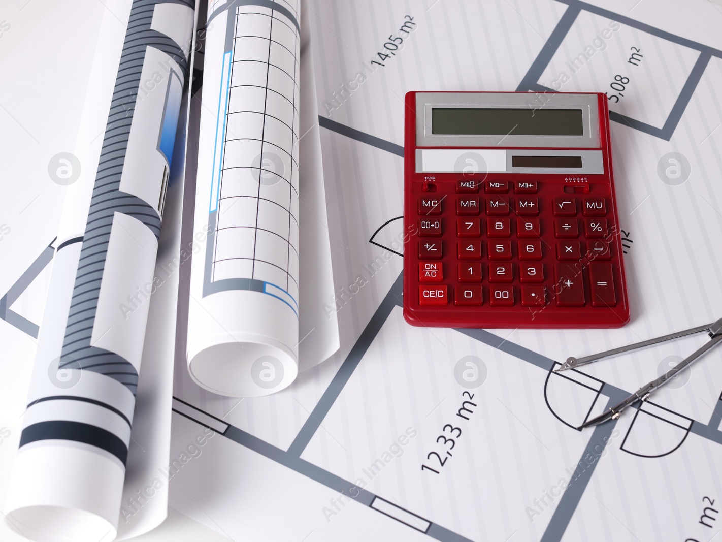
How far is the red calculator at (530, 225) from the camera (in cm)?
51.7
